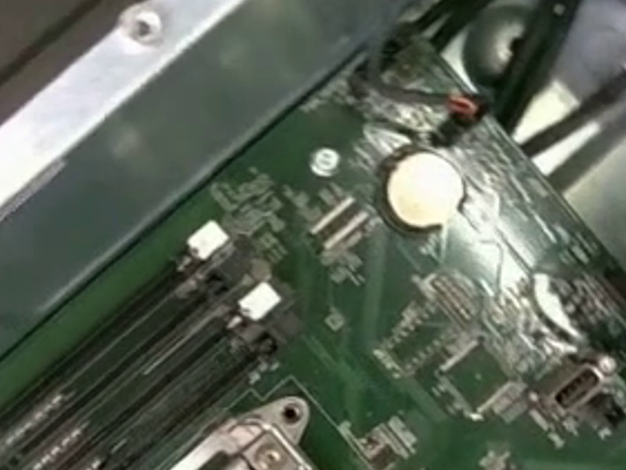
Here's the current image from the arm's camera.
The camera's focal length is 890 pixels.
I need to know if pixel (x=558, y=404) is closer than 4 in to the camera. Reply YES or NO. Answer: NO
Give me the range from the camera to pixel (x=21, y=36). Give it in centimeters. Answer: That's 9.1 cm.
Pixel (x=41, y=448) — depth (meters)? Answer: Around 0.227 m.
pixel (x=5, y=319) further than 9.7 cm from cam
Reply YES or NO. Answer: YES
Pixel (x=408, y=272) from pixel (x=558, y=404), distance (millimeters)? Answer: Just about 55 mm.
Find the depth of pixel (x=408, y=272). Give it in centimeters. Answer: I'd say 24.9 cm.
